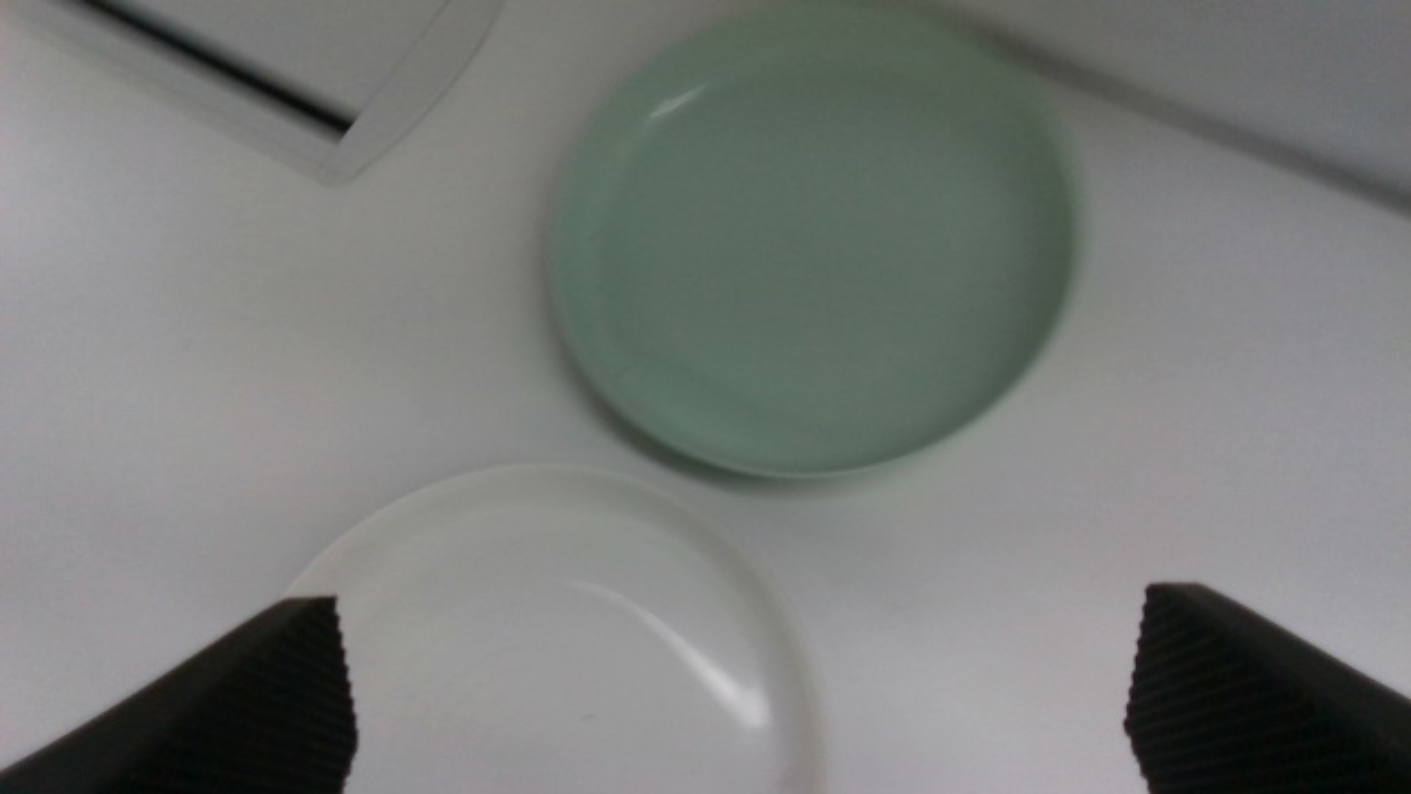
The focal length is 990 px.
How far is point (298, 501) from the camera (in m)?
0.36
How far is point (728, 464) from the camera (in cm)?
34.7
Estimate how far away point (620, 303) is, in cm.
38.3
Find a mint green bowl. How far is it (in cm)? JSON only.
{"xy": [810, 241], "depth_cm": 39.0}
